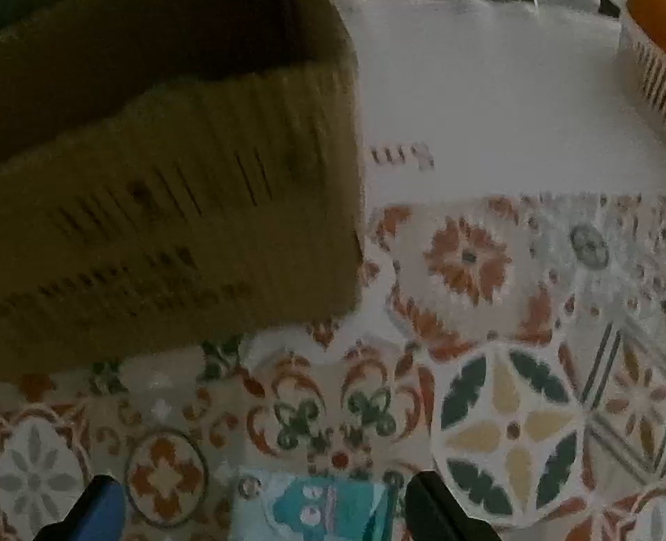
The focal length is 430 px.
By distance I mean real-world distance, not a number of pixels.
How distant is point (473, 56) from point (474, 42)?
0.101 feet

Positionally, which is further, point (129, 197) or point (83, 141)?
point (129, 197)

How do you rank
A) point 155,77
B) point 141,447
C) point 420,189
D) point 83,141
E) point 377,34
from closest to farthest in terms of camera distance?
point 83,141 → point 141,447 → point 155,77 → point 420,189 → point 377,34

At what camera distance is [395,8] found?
0.39m

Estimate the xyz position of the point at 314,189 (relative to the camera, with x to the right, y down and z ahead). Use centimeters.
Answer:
(-0.5, -2.5, 13.0)

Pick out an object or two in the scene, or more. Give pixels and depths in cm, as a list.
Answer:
- teal pouch [313,535]: 15.2 cm

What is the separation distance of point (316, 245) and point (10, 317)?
0.14 m

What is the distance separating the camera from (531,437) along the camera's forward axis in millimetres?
195

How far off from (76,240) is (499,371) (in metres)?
0.20

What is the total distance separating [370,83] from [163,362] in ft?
0.86

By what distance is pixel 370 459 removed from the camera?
193 millimetres

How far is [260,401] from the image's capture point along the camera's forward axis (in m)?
0.21

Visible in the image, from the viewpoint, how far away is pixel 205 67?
224 millimetres

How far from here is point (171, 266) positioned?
15.0 cm

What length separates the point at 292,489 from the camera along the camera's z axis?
0.534 feet

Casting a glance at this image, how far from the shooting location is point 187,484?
18.9 cm

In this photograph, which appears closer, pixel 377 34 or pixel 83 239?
pixel 83 239

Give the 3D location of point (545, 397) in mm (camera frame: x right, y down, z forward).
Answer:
(116, 61, 204)
